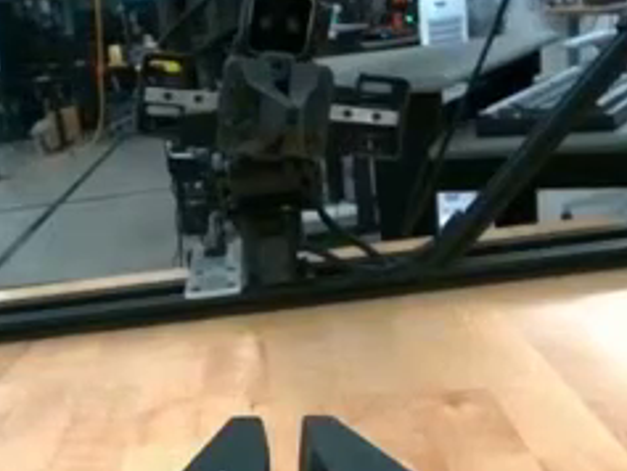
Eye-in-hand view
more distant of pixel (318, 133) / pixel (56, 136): pixel (56, 136)
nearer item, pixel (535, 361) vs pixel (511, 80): pixel (535, 361)
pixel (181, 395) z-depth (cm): 59.6
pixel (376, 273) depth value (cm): 76.7
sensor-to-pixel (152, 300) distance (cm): 76.5
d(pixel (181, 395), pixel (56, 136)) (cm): 599.0
